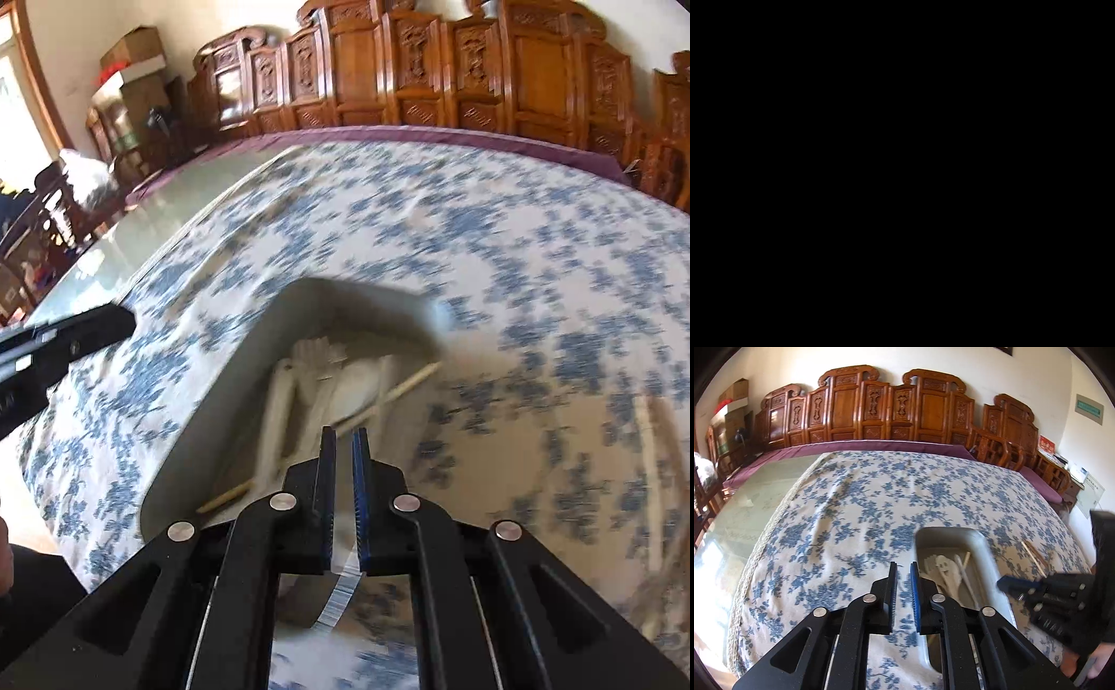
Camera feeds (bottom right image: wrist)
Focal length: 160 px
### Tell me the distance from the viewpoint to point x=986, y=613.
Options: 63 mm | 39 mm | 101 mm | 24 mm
63 mm

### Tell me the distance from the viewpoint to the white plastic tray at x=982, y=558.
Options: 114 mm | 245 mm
245 mm

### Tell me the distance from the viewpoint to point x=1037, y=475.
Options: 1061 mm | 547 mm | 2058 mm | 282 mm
1061 mm

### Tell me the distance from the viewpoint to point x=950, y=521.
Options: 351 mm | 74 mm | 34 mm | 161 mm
351 mm

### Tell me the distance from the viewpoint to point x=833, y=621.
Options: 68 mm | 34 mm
68 mm

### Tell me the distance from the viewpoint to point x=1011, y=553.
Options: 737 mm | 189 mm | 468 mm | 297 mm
297 mm

